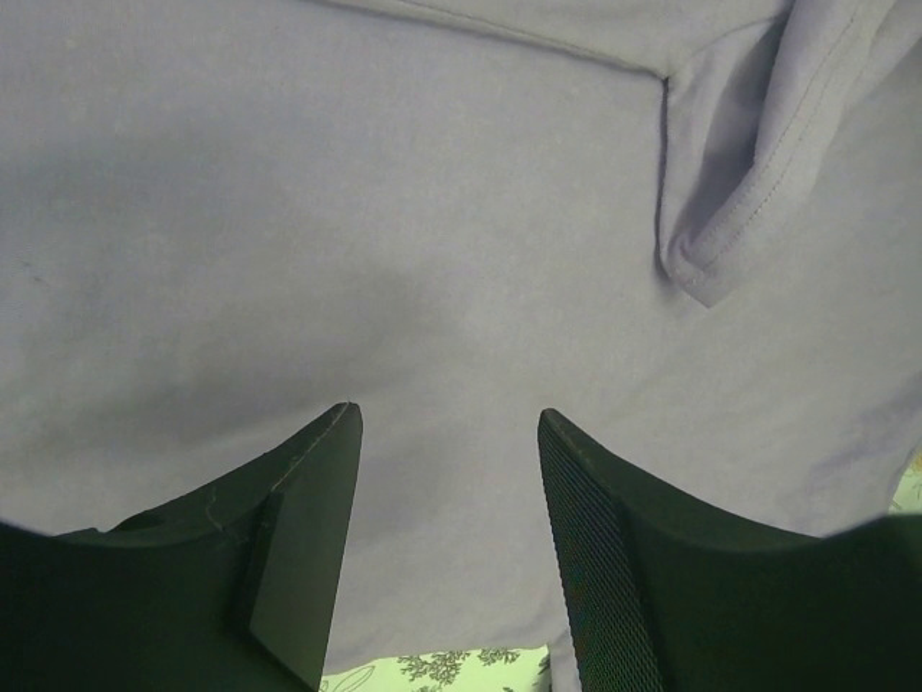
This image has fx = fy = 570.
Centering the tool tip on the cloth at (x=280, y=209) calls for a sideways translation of 4.9 cm left.
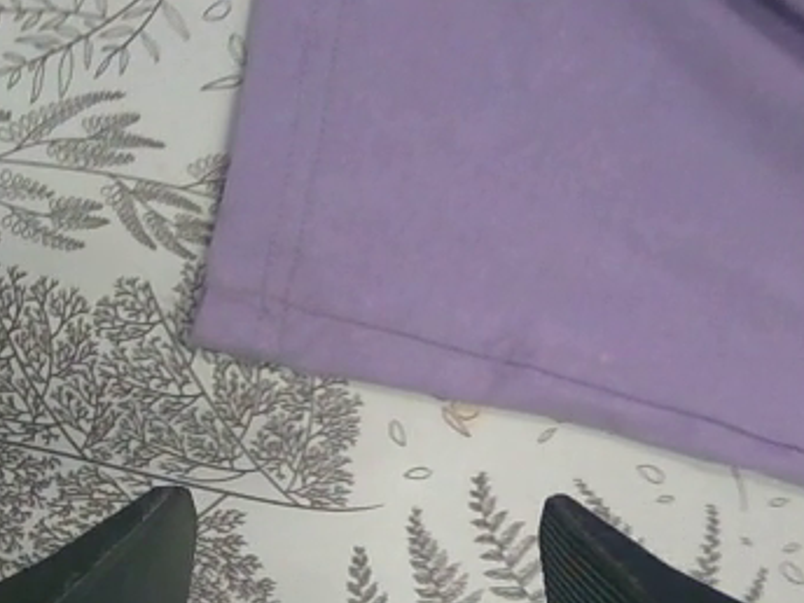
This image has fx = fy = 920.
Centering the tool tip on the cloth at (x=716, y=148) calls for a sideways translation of 9.3 cm right.
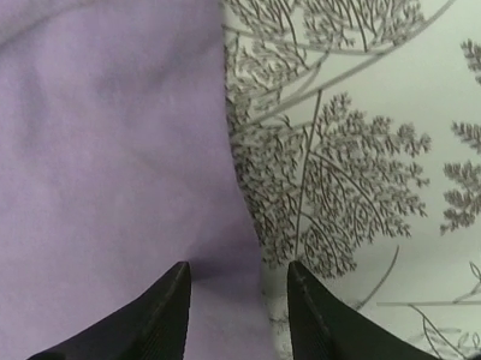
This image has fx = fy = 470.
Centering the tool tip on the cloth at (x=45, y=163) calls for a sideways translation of 5.7 cm left.
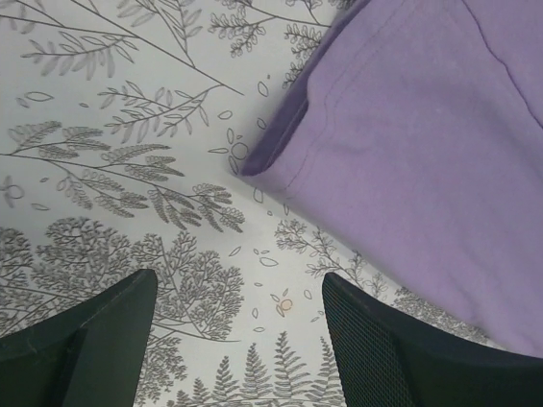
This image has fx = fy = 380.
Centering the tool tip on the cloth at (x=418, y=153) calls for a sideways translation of 10.0 cm right.
